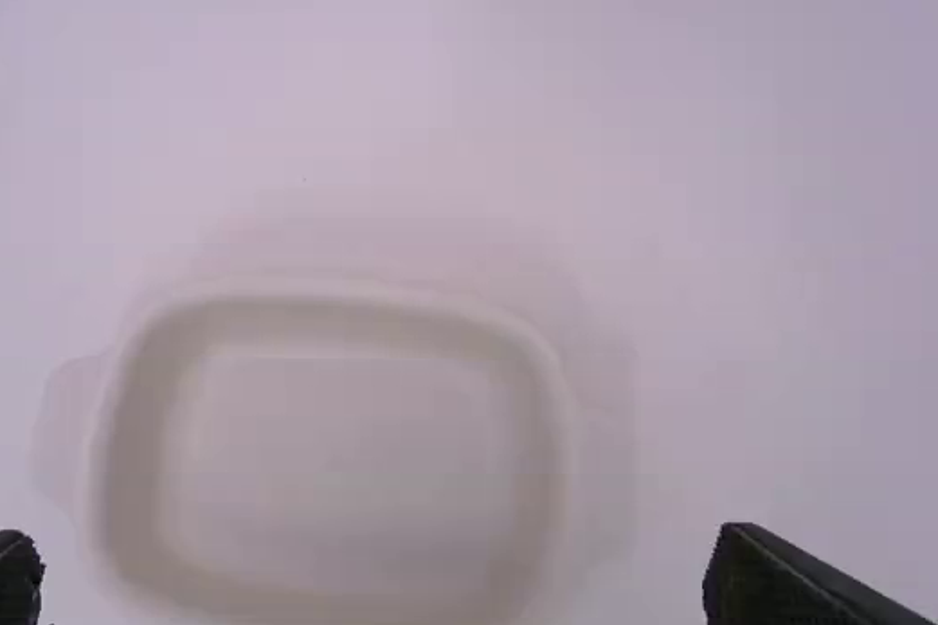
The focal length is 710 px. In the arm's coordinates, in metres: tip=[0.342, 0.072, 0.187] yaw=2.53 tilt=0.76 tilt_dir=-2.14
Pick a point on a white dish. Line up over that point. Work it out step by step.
White dish: pixel (328, 454)
Spot straight below the gripper: (398, 543)
Gap right in the picture ≈ -0.031 m
Gap up in the picture ≈ 0.038 m
Picture right, in the arm's axes = (cos(yaw), sin(yaw)) = (cos(2.53), sin(2.53)) = (-0.819, 0.574)
Picture up, in the arm's axes = (-sin(yaw), cos(yaw)) = (-0.574, -0.819)
Move = gap right · picture right + gap up · picture up = -0.031 · (-0.819, 0.574) + 0.038 · (-0.574, -0.819) = (0.004, -0.049) m
New position = tip + move = (0.342, 0.072) + (0.004, -0.049) = (0.346, 0.023) m
Distance to move = √(0.004² + (-0.049)²) = 0.049 m
Already lined up (within 0.02 m)? 0.049 ≥ 0.02, so no
